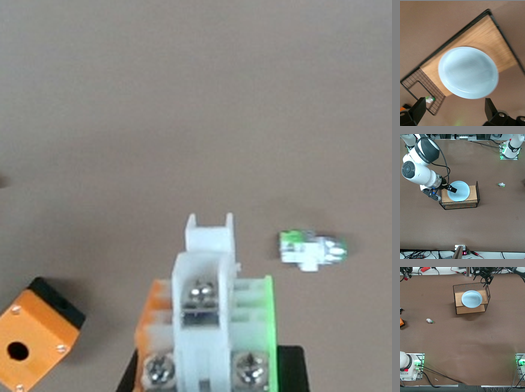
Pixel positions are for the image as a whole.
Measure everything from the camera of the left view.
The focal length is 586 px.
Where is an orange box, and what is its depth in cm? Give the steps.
Pixel: (25, 338)
Opposite edges: (1, 312), (56, 364)
Size in the image = sqrt((56 - 1)**2 + (364 - 312)**2) = 76 px
True size ~ 7.3 cm
Depth = focal length * true size / size in the image = 586 * 7.3 / 76 = 56.3 cm
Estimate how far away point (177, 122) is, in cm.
58.0
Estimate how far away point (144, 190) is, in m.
0.597
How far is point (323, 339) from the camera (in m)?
0.645
